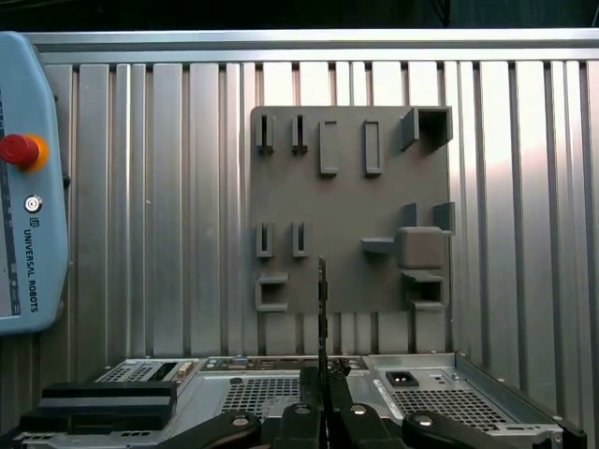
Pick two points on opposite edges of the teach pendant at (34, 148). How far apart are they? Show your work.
True size ≈ 27.4 cm
Opposite edges: (34, 48), (34, 331)
Apparent size = 331 − 48 = 283 px
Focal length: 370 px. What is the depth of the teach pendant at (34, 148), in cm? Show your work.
Depth = focal length × true size ÷ apparent size = 370 × 27.4 ÷ 283 = 35.8 cm
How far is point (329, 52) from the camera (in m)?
0.399
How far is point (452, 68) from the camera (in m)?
0.401
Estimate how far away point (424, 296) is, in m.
0.367
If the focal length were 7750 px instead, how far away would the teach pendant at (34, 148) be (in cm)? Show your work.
Depth = focal length × true size ÷ apparent size = 7750 × 27.4 ÷ 283 = 750.4 cm
